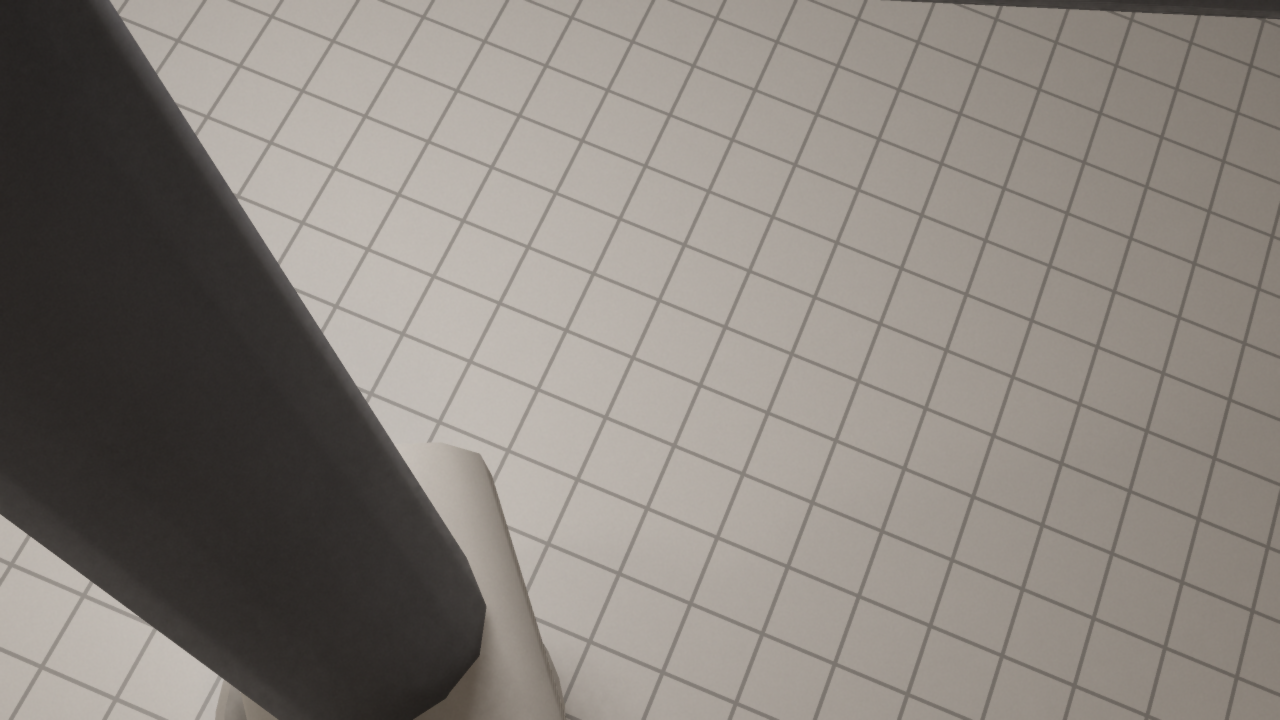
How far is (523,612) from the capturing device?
623mm

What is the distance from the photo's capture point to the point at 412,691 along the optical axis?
55.4cm

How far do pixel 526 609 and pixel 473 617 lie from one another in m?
0.045

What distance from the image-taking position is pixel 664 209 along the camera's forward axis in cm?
87.9

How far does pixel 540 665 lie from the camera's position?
0.615m

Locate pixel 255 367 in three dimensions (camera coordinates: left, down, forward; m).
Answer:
(0.078, 0.002, 0.365)

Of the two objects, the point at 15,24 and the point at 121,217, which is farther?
the point at 121,217

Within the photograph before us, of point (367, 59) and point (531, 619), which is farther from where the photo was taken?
point (367, 59)

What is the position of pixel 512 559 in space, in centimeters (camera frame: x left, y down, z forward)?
(4.5, 7.1, 63.5)

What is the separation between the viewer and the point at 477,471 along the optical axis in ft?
2.109

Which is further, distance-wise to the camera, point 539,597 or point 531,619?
point 539,597

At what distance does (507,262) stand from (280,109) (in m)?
0.139

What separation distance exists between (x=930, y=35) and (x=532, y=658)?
47.3 cm

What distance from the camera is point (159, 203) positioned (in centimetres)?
31.1

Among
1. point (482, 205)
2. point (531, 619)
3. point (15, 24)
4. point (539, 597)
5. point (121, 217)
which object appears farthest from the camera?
point (482, 205)

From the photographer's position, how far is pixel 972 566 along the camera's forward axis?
2.661ft

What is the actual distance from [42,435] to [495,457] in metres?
0.484

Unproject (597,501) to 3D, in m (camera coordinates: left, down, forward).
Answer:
(0.019, 0.064, 0.804)

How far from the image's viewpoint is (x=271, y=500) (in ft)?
1.306

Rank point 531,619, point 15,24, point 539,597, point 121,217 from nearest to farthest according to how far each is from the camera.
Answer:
point 15,24 < point 121,217 < point 531,619 < point 539,597

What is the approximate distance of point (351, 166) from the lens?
869 mm

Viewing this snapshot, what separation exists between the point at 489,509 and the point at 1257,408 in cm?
42.2

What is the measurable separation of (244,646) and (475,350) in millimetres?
377
